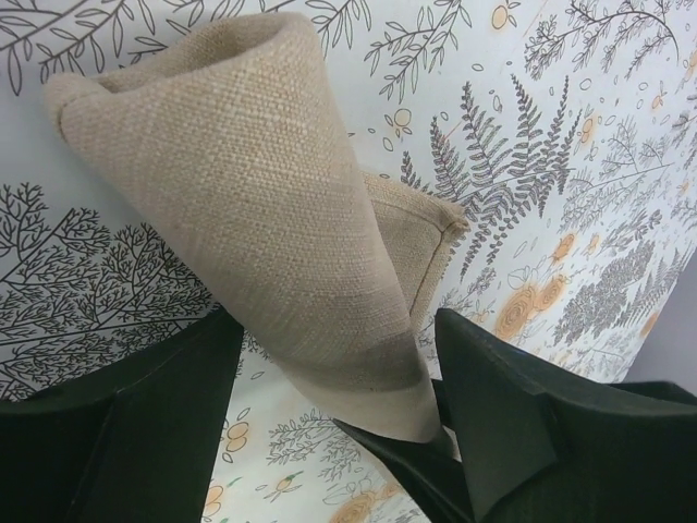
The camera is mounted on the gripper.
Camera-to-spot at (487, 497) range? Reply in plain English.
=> It's 97 millimetres away.
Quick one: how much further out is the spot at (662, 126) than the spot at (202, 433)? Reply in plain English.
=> Depth difference is 182 millimetres.
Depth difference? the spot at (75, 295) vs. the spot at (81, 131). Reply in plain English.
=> Looks like 39 millimetres.
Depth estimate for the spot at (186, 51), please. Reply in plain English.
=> The spot at (186, 51) sits about 98 millimetres away.
